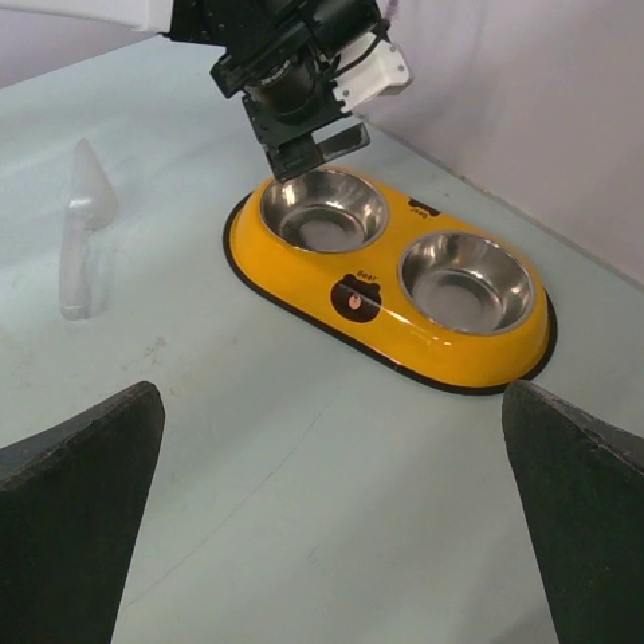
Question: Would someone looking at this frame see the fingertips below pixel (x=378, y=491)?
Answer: No.

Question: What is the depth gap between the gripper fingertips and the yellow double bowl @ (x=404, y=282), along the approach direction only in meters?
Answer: 0.309 m.

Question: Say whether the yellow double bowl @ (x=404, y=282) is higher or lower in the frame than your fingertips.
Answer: Higher.

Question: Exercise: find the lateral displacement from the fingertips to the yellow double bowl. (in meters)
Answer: Right by 0.071 m.

